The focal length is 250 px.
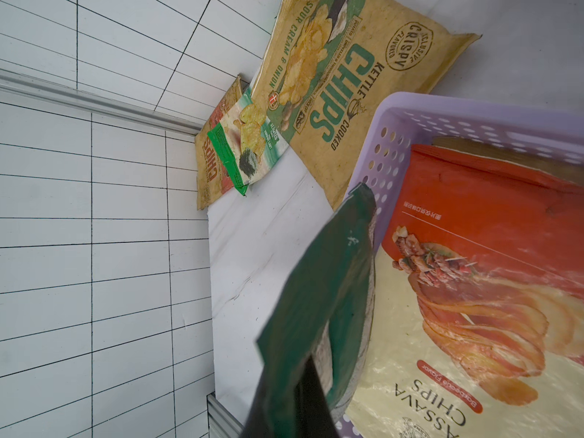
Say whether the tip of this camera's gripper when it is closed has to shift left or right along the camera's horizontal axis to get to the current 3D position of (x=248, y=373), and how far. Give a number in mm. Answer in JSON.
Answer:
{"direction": "left", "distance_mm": 97}

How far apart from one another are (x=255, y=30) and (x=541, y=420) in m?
0.575

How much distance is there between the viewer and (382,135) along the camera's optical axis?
23.4 cm

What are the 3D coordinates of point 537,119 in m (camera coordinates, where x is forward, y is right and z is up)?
(0.147, 0.145, 0.055)

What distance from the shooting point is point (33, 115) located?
531mm

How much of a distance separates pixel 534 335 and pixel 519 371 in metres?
0.029

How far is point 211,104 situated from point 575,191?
0.681 metres

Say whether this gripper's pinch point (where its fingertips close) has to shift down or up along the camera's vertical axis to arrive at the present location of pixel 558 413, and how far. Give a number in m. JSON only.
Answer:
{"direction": "down", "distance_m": 0.067}

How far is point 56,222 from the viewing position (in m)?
0.534

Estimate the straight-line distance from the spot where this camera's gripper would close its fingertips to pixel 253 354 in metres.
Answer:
0.486

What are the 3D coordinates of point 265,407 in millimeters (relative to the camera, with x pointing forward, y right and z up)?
(63, -7, -45)

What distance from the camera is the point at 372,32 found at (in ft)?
0.952

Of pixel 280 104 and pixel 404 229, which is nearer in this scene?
pixel 404 229

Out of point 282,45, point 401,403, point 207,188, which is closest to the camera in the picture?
point 401,403

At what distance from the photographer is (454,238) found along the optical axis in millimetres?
195

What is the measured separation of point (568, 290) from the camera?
0.497 feet

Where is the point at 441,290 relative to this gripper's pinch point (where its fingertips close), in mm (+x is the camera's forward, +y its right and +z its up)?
(111, 125, -5)

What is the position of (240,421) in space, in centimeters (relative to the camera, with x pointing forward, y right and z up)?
(55.7, -11.9, -43.1)

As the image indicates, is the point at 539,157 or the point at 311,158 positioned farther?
the point at 311,158

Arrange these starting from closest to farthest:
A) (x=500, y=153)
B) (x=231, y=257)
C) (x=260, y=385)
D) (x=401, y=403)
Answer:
(x=260, y=385), (x=500, y=153), (x=401, y=403), (x=231, y=257)

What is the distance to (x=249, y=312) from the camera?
1.761ft

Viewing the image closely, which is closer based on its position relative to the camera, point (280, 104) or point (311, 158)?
point (311, 158)

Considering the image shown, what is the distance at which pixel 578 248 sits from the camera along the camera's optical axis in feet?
0.485

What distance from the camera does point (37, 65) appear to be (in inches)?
18.76

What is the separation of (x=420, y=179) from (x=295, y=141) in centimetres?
22.5

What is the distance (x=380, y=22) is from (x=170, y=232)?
653mm
